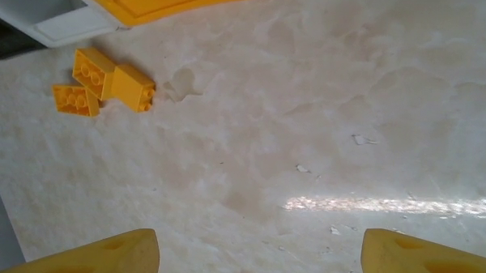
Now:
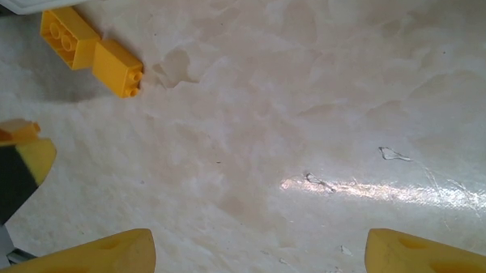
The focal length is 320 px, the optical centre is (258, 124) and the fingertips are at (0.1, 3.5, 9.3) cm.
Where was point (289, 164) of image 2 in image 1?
[281, 158]
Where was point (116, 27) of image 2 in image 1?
[132, 53]
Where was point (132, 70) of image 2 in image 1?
[146, 87]
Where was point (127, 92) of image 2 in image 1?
[141, 107]
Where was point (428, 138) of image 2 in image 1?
[388, 124]
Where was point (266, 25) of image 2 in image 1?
[255, 43]
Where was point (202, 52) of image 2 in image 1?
[204, 69]
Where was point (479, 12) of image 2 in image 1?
[412, 22]
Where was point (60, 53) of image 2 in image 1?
[89, 88]
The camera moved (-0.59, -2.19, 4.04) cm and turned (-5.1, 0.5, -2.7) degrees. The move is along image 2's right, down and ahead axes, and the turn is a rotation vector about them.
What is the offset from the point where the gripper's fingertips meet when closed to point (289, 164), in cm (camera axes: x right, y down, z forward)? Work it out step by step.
Match in image 1: (281, 158)
Lens distortion: small
Corrected for the turn = (281, 158) rotated by (5.1, -0.5, 2.7) degrees = (277, 130)
Shift in y = 130 - 164 = -34 px
Pixels from centre = 130 - 124 = 6 px
Depth = (focal length * move down - pixels from centre * move ahead) / shift = (320 * (-2.19) - 6 * 4.04) / (-34) = (-700.8 - 24.24) / (-34) = -725.04 / (-34) = 21.3 cm
Right of the camera = (x - centre x) * depth / focal length = (289 - 258) * 21.3 / 320 = 2.1 cm
Down from the camera = (y - centre y) * depth / focal length = (164 - 124) * 21.3 / 320 = 2.7 cm
From the fingertips = (right, down, depth) - fingertips = (2.1, 2.7, 21.3) - (0.1, 3.5, 9.3) = (2.0, -0.8, 12.0) cm
Between the fingers? no
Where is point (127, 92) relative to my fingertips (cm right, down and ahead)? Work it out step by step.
Match in image 1: (141, 107)
Lens distortion: small
Corrected for the turn = (141, 107) rotated by (5.1, -0.5, 2.7) degrees = (138, 72)
Shift in y = 72 - 92 = -20 px
Pixels from centre = 72 - 124 = -52 px
Depth = (focal length * move down - pixels from centre * move ahead) / shift = (320 * (-2.19) - (-52) * 4.04) / (-20) = (-700.8 - (-210.08)) / (-20) = -490.72 / (-20) = 24.5 cm
Right of the camera = (x - centre x) * depth / focal length = (127 - 258) * 24.5 / 320 = -10.0 cm
Down from the camera = (y - centre y) * depth / focal length = (92 - 124) * 24.5 / 320 = -2.5 cm
From the fingertips = (right, down, depth) - fingertips = (-10.0, -2.5, 24.5) - (0.1, 3.5, 9.3) = (-10.1, -6.0, 15.2) cm
Between the fingers? no
